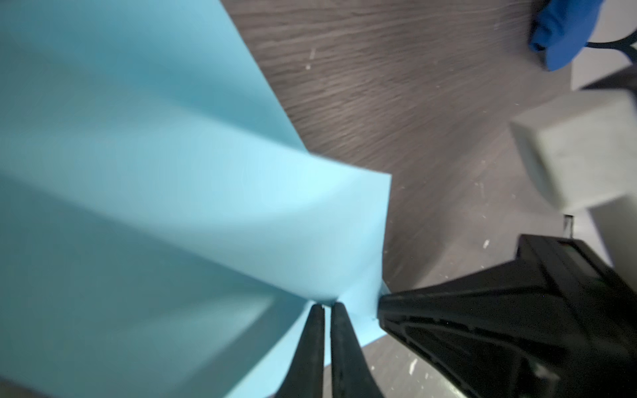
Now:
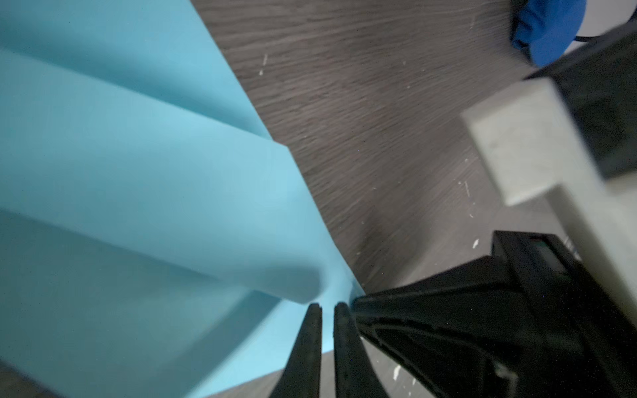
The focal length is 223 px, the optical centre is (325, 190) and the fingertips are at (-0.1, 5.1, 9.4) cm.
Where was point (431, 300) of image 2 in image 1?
[466, 301]
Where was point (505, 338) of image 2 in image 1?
[548, 340]
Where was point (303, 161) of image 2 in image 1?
[342, 159]
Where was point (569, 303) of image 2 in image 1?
[611, 309]
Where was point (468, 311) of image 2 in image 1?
[506, 313]
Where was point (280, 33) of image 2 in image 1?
[327, 26]
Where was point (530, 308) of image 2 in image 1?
[573, 313]
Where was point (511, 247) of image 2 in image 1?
[542, 251]
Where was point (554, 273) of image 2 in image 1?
[589, 278]
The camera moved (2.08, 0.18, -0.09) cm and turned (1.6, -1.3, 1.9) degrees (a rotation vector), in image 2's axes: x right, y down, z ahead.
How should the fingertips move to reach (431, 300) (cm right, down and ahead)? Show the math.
Same point in image 1: (466, 301)
Lens distortion: small
Without the rotation = (466, 301) rotated by (-1.6, 1.3, -1.9) degrees = (479, 306)
Shift in x = 479 - 431 = 48 px
Pixels from centre = 479 - 325 = 154 px
Depth = (focal length * move right - pixels from centre * move ahead) / shift = (223 * 2.08 - 154 * (-0.09)) / 48 = (463.84 - (-13.86)) / 48 = 477.7 / 48 = 10.0 cm
Right of the camera ~ 4.7 cm
Down from the camera ~ 4.6 cm
From the fingertips = (right, down, depth) - fingertips = (4.7, 4.6, 10.0) - (-0.1, 5.1, 9.4) = (4.8, -0.5, 0.6) cm
Would closing now pinch that exact spot? maybe
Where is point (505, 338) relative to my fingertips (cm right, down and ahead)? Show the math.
Same point in image 1: (548, 340)
Lens distortion: small
Without the rotation = (548, 340) rotated by (-1.6, 1.3, -1.9) degrees = (568, 345)
Shift in x = 568 - 505 = 63 px
Pixels from centre = 568 - 325 = 243 px
Depth = (focal length * move right - pixels from centre * move ahead) / shift = (223 * 2.08 - 243 * (-0.09)) / 63 = (463.84 - (-21.87)) / 63 = 485.71 / 63 = 7.7 cm
Right of the camera ~ 6.2 cm
Down from the camera ~ 4.8 cm
From the fingertips = (right, down, depth) - fingertips = (6.2, 4.8, 7.7) - (-0.1, 5.1, 9.4) = (6.3, -0.3, -1.7) cm
Would closing now pinch that exact spot? no
